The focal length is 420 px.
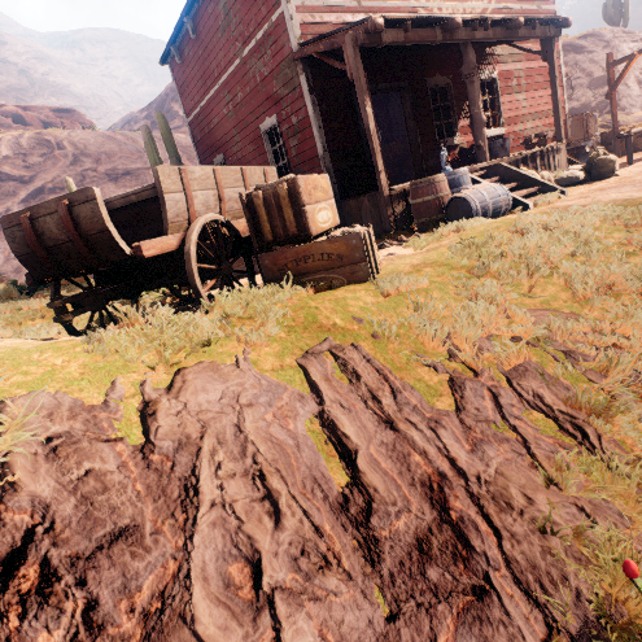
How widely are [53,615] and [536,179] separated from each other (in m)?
9.11

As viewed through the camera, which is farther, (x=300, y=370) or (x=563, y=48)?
(x=563, y=48)

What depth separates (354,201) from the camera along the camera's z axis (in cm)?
873

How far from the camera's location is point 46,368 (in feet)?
7.17

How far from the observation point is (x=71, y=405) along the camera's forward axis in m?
1.91

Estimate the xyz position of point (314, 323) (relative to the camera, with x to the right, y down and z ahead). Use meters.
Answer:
(-0.04, 0.02, 2.79)

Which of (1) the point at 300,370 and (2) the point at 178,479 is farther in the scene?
(1) the point at 300,370

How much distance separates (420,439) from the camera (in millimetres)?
2261

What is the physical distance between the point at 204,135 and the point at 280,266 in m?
12.2

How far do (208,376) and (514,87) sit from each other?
1386 centimetres

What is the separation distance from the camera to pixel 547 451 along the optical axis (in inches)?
91.3

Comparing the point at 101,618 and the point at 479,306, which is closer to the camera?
the point at 101,618

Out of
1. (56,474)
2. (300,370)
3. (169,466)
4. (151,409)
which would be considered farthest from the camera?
(300,370)

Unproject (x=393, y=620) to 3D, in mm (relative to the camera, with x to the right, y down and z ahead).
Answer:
(274, 1127, 1587)

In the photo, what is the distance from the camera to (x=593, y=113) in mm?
14738

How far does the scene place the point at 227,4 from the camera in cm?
1009

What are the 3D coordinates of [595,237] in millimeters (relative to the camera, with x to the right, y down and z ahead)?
(2998, -905, 4479)

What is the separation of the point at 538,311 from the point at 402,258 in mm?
1700

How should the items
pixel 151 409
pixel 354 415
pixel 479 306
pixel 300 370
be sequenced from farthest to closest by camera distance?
pixel 479 306 → pixel 300 370 → pixel 354 415 → pixel 151 409

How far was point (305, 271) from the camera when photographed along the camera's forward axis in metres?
4.06

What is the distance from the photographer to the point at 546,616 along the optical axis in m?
1.71

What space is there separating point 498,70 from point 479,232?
30.9 ft

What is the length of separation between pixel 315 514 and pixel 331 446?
37 cm
